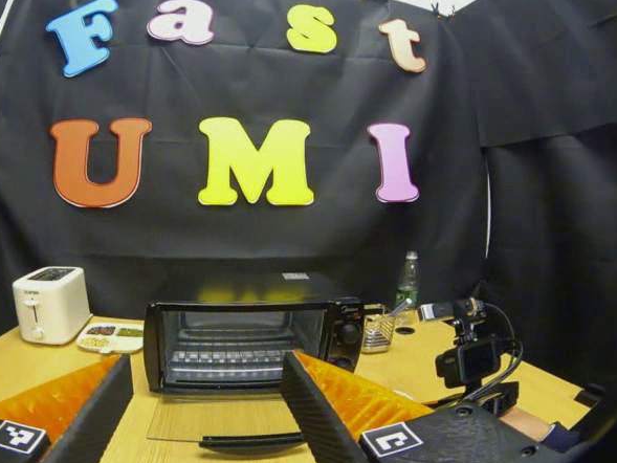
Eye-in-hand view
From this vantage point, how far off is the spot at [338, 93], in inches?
40.6
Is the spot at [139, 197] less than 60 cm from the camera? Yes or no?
No.
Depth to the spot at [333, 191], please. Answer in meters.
1.018
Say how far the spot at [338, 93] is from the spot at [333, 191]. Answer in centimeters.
37.6
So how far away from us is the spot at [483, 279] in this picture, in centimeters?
111.2
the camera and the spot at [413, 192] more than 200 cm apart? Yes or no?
No.
